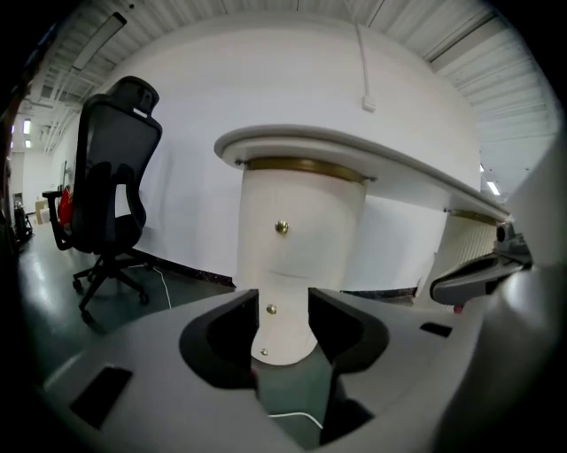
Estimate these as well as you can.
Input: Could you figure out which of the white rounded drawer pedestal near [297, 208] and the curved white tabletop near [354, 151] is farther away? Answer in a sentence.
Output: The white rounded drawer pedestal is the more distant one.
Input: Could you figure out which of point [306, 129] and point [308, 347] is farther away? Answer in a sentence.
Output: Point [308, 347] is the more distant one.
Input: Could you figure out which of point [392, 180] and point [198, 151] is farther away? Answer in a sentence.
Output: Point [198, 151] is the more distant one.
